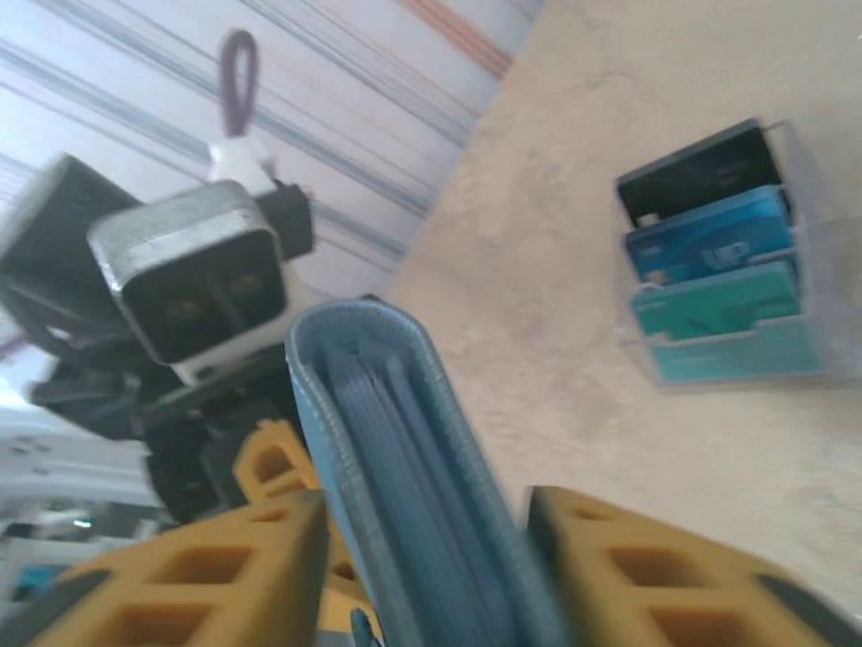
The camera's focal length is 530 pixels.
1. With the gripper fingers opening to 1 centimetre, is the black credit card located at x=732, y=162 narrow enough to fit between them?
No
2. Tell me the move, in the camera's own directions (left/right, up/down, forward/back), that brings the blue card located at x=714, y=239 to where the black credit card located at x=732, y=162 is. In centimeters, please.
right 0.6 / up 3.9 / back 0.7
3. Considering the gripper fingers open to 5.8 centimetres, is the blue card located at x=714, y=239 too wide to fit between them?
No
